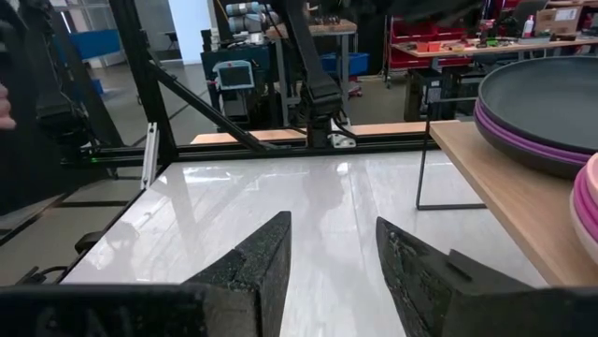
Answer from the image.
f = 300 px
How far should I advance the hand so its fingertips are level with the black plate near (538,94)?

26.4 centimetres

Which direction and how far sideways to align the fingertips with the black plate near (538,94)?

right: 26.7 centimetres

